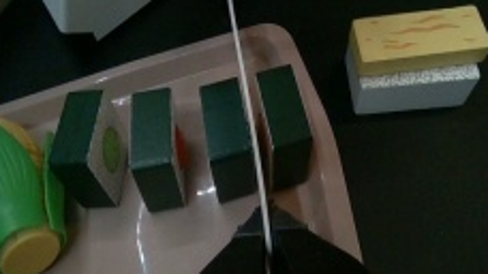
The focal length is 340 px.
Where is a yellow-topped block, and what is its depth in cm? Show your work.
Location: (392, 43)
Opposite edges: (352, 48), (486, 33)
Apparent span = sqrt((486 - 352)**2 + (48 - 33)**2) = 135 px
True span ~ 7.6 cm
Depth = focal length * true span / apparent span = 340 * 7.6 / 135 = 19.1 cm
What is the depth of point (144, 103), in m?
0.175
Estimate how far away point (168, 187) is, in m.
0.176
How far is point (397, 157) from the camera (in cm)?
20.2
